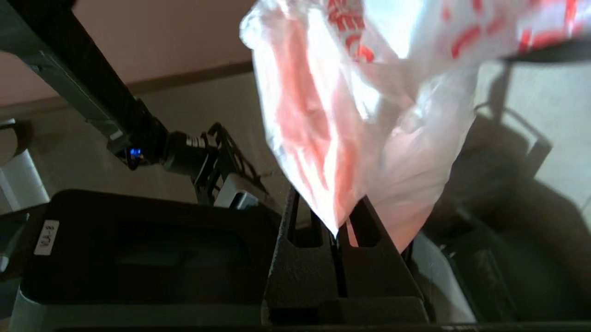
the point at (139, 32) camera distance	24.5 inches
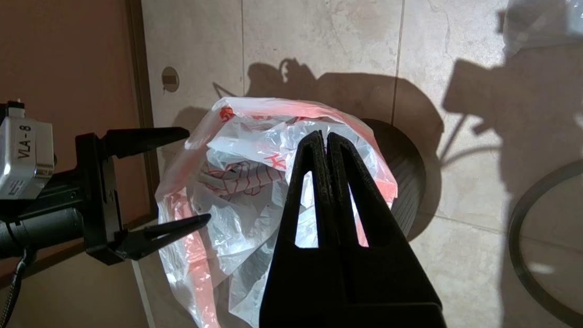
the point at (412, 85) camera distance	19.9 inches
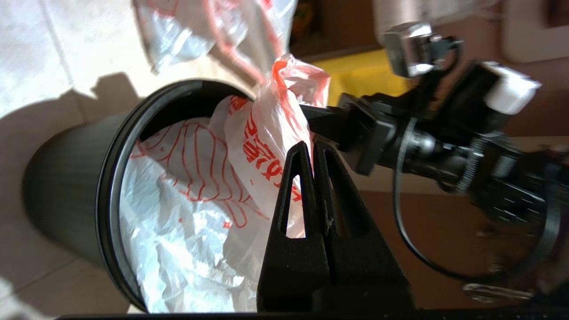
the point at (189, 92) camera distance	11.2 inches
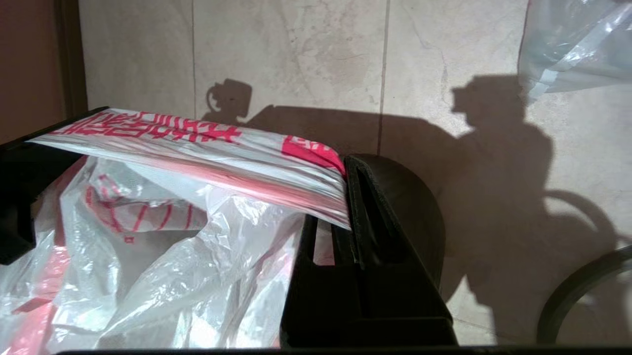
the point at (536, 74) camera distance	11.4 inches
